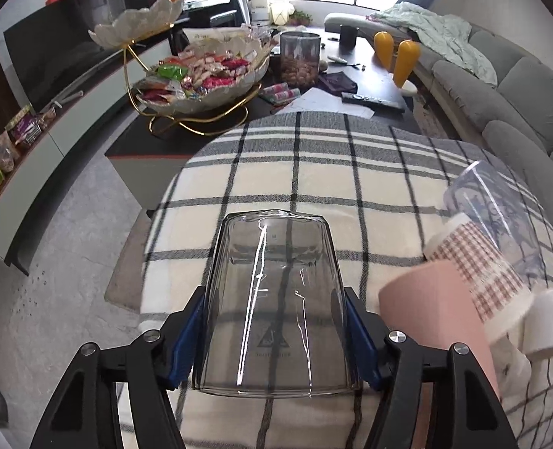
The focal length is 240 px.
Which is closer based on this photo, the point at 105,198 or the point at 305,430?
the point at 305,430

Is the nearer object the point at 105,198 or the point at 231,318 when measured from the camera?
the point at 231,318

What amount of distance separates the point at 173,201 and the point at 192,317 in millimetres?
154

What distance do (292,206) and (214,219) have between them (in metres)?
0.068

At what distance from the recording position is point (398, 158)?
0.238 meters

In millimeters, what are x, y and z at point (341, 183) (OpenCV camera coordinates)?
(63, -40, 217)

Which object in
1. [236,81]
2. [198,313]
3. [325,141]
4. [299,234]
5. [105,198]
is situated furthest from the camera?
[105,198]

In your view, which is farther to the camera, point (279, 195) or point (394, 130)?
point (394, 130)

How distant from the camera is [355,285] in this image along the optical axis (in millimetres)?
164

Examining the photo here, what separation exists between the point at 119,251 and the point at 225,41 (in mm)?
783

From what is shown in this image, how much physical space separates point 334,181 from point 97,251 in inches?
37.34

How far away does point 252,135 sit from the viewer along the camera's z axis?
0.259 meters

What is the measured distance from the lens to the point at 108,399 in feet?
0.150

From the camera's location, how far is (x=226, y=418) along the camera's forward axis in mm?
113

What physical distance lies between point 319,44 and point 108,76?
1.405 meters

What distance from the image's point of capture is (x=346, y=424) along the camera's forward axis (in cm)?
10.9

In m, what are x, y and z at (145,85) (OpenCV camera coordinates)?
(-0.260, -0.281, 0.356)

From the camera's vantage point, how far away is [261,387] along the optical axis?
70mm

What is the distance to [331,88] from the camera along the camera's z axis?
494mm

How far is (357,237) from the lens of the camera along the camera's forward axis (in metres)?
0.186

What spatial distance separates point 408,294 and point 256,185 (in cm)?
15.9

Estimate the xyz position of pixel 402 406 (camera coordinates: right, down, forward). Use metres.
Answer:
(0.034, 0.048, 0.041)

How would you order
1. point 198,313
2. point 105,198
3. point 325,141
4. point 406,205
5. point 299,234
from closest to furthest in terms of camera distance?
point 198,313, point 299,234, point 406,205, point 325,141, point 105,198
